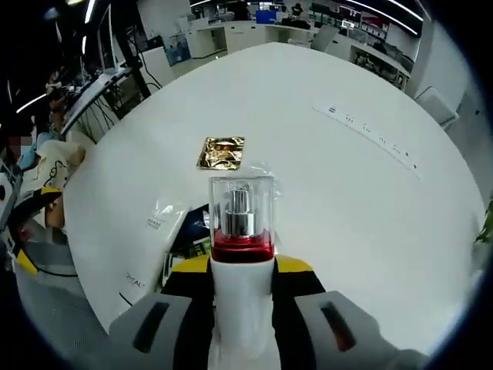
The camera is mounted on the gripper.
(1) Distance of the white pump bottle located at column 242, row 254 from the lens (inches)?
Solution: Around 3.3 inches.
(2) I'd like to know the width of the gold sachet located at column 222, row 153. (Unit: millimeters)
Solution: Around 66 millimeters.
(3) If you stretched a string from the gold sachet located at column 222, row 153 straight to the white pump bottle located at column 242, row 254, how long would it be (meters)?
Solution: Around 0.185 meters.
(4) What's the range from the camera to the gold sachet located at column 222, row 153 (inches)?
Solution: Around 9.6 inches.
